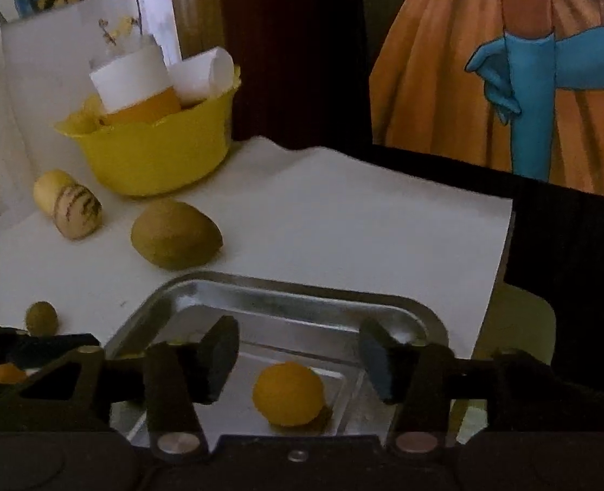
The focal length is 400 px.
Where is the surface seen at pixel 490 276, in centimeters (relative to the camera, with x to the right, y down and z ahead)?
(14.1, 2.4, 28.0)

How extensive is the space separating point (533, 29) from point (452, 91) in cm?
16.4

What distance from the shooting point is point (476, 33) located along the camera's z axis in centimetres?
47.4

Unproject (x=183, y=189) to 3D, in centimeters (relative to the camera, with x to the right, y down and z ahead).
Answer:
(-13.0, -6.1, 43.0)

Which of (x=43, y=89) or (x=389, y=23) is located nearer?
(x=43, y=89)

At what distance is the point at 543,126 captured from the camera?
1.626ft

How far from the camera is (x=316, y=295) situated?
252mm

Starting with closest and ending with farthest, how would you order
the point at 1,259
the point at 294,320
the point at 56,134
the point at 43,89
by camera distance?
the point at 294,320, the point at 1,259, the point at 43,89, the point at 56,134

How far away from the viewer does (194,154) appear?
1.292 feet

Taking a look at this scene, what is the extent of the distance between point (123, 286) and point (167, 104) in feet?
0.653

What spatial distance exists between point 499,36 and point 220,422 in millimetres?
560

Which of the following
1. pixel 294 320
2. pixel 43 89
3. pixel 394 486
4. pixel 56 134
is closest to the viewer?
pixel 394 486

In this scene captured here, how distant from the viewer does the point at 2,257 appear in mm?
356

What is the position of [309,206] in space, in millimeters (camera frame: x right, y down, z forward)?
(7, -36, 377)

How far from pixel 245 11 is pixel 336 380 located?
1.522 feet

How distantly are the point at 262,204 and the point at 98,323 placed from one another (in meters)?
0.189

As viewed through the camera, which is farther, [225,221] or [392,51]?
[392,51]

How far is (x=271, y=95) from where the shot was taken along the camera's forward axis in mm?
557

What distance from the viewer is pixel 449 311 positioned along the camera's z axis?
0.260 metres

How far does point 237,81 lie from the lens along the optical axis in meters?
0.411

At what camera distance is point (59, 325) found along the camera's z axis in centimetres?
27.7

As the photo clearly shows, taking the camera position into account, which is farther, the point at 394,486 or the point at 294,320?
the point at 294,320

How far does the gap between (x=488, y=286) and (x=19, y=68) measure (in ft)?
1.724
